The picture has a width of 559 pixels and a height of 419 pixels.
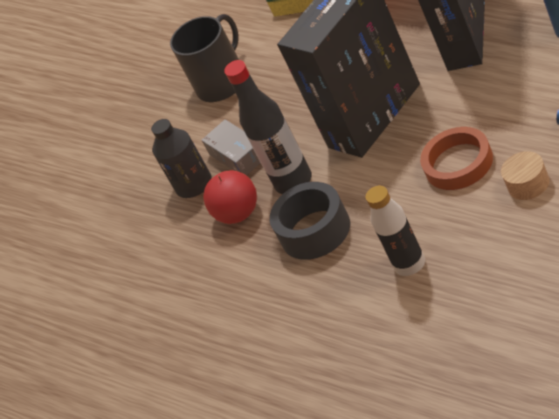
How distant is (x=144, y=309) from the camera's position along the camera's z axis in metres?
2.73

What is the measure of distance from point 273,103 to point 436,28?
0.895 ft

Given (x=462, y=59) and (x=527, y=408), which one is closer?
(x=527, y=408)

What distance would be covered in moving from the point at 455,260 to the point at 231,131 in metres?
0.46

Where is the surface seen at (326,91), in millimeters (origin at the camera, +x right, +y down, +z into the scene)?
(66, -166, 2692)

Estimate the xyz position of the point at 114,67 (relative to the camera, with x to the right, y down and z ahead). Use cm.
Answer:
(-27.0, -23.2, 313.8)

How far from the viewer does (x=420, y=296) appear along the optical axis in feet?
8.39

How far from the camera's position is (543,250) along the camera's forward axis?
99.72 inches

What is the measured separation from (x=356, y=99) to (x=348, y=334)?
370mm

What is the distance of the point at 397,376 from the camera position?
8.124ft

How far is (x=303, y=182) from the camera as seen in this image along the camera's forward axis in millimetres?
2775

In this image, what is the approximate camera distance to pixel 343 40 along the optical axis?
2680mm

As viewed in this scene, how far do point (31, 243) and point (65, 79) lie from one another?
36.3 cm

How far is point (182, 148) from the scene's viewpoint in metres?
2.80

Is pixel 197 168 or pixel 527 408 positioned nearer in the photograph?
pixel 527 408

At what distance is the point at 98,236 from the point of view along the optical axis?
2870mm
